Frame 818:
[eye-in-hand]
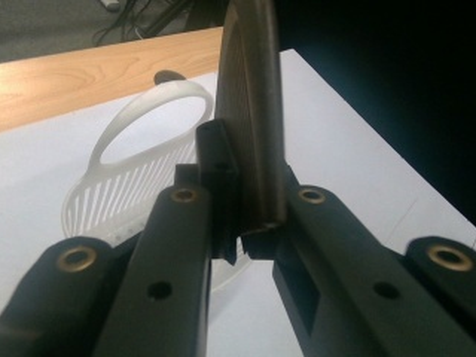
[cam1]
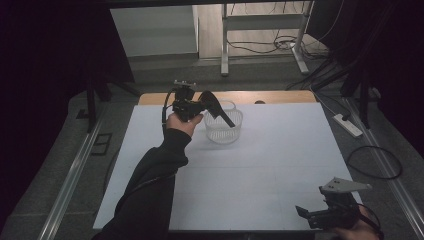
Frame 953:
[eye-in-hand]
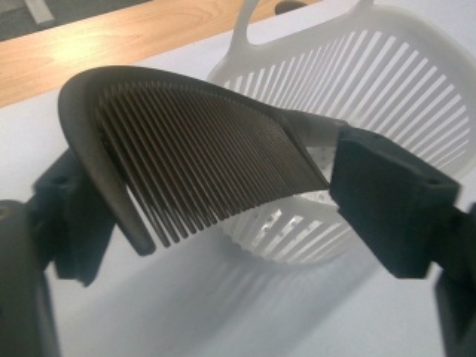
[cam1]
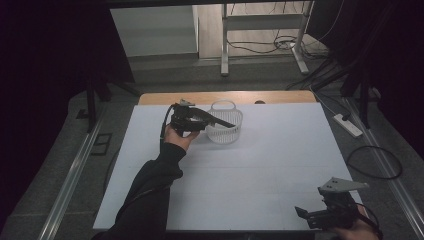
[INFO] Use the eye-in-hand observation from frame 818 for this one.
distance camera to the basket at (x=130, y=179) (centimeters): 20.8
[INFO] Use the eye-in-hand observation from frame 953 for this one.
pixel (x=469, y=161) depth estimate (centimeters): 13.6
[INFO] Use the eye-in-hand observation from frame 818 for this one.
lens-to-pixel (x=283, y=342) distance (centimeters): 27.0
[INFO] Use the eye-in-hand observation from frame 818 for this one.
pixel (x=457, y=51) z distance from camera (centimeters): 52.0
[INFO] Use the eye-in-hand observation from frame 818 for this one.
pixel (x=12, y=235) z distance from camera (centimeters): 21.8
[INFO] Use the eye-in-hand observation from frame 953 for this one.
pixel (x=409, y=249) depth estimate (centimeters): 8.8
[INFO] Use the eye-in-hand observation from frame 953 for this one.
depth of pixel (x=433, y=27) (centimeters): 17.7
